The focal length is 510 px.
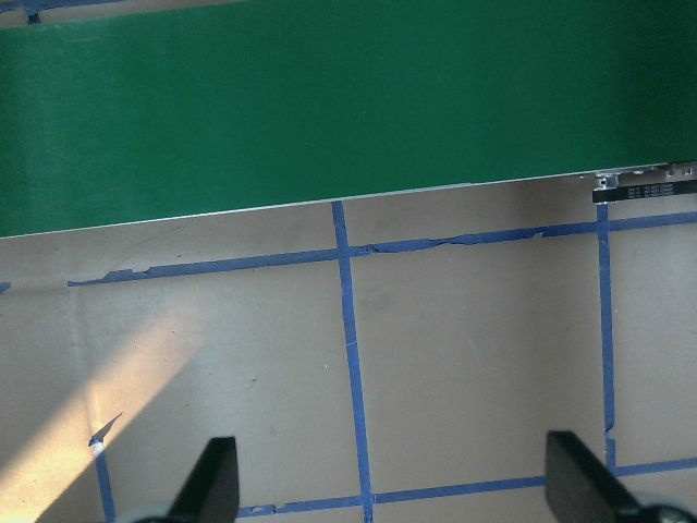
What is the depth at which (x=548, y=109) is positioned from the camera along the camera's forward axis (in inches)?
14.62

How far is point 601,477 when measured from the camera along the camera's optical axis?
0.117 meters

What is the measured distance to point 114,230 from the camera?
448mm

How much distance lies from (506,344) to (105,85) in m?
0.395

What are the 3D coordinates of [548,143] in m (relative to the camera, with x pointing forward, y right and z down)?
(0.373, 0.145, -0.087)

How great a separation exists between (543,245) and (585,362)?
118 millimetres

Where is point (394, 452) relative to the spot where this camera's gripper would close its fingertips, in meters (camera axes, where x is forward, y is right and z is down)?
(0.318, 0.030, 0.123)

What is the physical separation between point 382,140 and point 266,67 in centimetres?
9.9

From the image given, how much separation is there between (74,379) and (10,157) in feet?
0.677

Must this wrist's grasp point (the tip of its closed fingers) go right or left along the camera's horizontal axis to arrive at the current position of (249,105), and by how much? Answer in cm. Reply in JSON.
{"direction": "left", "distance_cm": 8.5}

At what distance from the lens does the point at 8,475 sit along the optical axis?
0.473 metres

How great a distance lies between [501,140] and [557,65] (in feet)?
0.219

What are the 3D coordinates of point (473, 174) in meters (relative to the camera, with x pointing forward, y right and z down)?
(0.374, 0.090, -0.064)

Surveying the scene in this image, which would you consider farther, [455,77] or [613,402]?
[613,402]

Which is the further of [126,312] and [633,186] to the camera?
[126,312]

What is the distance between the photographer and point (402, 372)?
0.469 meters

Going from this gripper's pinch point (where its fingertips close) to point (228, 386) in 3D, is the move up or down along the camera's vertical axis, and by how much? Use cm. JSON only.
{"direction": "down", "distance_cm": 5.7}

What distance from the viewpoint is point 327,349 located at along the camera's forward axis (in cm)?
46.5

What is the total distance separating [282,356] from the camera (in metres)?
0.465

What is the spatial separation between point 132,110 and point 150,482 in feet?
1.106

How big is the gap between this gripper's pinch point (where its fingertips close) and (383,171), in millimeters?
246

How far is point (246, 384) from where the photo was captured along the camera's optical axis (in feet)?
1.535

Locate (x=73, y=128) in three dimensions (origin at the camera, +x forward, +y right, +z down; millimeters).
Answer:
(370, -203, -98)

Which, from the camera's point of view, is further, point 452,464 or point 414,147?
point 452,464

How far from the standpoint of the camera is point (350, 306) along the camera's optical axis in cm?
46.1

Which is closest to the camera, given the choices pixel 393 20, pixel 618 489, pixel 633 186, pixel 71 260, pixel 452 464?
pixel 618 489

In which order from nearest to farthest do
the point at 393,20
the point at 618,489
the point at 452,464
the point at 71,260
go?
the point at 618,489 < the point at 393,20 < the point at 71,260 < the point at 452,464
